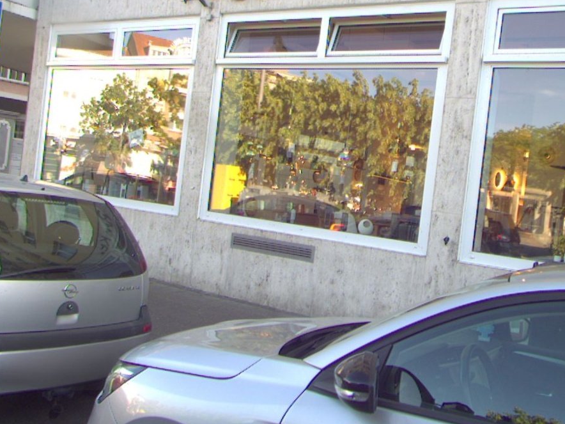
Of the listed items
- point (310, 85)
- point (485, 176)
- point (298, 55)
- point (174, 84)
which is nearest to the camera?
point (485, 176)

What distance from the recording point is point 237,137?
345 inches

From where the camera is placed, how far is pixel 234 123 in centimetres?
873

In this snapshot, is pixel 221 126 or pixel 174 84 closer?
pixel 221 126

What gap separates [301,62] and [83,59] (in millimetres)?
5073

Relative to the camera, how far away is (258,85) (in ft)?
48.2

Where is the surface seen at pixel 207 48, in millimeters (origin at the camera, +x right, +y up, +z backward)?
(-964, 2065, -8421)

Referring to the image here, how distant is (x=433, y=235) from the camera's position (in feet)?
21.1

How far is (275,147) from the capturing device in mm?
20184

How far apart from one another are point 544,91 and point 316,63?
18.6 feet

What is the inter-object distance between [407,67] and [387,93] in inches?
211

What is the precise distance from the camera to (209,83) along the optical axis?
27.5 ft

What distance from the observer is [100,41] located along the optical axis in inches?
451

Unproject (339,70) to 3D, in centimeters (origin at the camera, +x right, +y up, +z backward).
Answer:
(67, 158, -729)

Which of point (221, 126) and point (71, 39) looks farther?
point (71, 39)

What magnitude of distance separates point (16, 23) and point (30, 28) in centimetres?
29

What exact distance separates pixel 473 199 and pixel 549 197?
5406mm

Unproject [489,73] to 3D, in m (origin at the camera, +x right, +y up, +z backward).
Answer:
(2.10, 1.35, -6.21)

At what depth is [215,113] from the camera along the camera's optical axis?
838cm

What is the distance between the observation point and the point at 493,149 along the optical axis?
6.48m

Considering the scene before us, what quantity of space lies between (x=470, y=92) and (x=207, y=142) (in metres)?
3.60

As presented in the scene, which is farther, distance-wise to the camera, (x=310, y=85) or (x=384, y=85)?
(x=310, y=85)

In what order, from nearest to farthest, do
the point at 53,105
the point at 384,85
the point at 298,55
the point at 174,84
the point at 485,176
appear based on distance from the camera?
the point at 485,176
the point at 298,55
the point at 53,105
the point at 384,85
the point at 174,84
